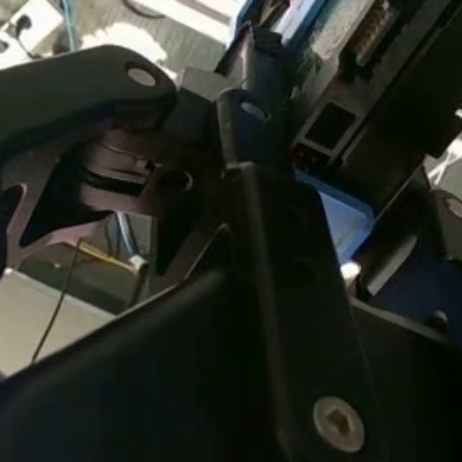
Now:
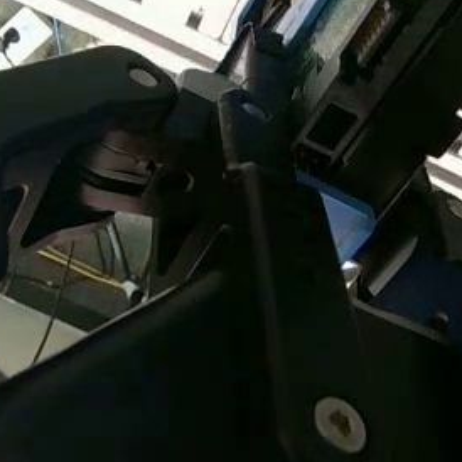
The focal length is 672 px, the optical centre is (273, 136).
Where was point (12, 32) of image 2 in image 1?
[24, 19]
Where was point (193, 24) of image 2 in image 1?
out of view
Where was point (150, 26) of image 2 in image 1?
out of view
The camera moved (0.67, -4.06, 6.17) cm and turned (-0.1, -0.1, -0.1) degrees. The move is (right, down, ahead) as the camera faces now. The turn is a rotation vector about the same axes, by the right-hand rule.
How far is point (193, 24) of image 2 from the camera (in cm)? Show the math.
In image 1: out of view, so can't triangulate
Estimated depth ≈ 44.3 cm
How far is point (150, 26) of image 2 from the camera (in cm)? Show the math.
In image 1: out of view, so can't triangulate
Estimated depth ≈ 44.1 cm
